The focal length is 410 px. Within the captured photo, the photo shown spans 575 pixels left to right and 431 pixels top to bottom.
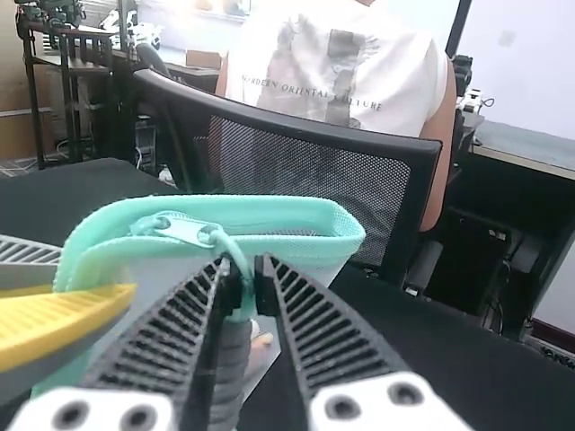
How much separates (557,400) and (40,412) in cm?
44.8

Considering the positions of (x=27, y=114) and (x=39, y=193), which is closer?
(x=39, y=193)

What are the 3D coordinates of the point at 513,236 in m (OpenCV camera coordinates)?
(1.041, 0.121, 1.846)

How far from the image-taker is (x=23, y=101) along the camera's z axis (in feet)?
8.39

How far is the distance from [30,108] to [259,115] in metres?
2.59

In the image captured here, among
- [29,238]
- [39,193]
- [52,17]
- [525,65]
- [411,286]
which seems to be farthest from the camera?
[52,17]

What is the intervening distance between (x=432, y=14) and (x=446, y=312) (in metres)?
1.56

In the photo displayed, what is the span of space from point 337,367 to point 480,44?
81.26 inches

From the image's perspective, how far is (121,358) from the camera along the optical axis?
0.09 meters

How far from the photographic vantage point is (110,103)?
258.5 centimetres

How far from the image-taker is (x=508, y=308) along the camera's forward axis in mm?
1915

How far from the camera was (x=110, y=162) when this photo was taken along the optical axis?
2.420 ft

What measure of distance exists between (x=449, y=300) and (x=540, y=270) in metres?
0.41

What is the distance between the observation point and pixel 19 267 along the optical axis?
0.14 m

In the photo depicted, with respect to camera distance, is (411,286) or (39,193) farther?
(411,286)

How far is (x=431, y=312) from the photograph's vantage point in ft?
1.54

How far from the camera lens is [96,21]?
2683 mm

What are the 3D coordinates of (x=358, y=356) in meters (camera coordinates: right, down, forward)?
(0.017, 0.032, 0.090)

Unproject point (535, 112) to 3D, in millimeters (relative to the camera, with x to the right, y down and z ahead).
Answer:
(1094, -421, 1773)

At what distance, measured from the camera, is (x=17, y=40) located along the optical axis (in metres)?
2.44

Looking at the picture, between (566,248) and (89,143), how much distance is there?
271.9 cm

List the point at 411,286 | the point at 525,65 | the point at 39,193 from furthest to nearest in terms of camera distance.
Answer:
1. the point at 525,65
2. the point at 411,286
3. the point at 39,193

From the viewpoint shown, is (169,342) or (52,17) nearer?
(169,342)
